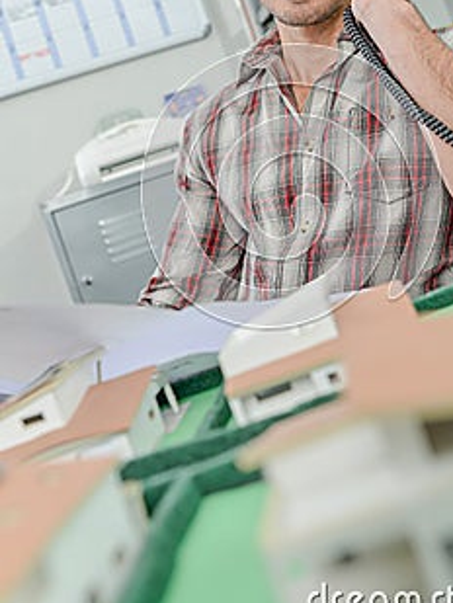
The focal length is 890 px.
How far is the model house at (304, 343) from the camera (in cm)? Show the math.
Opposite edges: (227, 397), (406, 293)
True size ≈ 14.9 cm
Apparent size = √((406 - 227)² + (397 - 293)²) = 207 px
Distance = focal length × true size / apparent size = 890 × 14.9 / 207 = 64.1 cm
